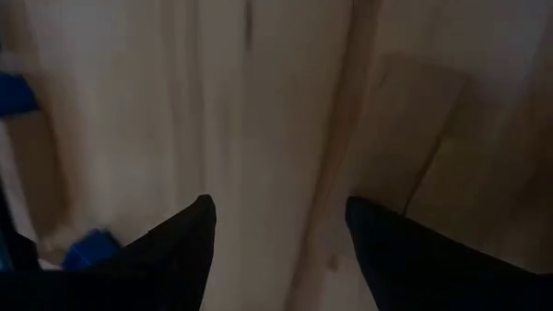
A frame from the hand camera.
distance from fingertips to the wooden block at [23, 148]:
17.4cm
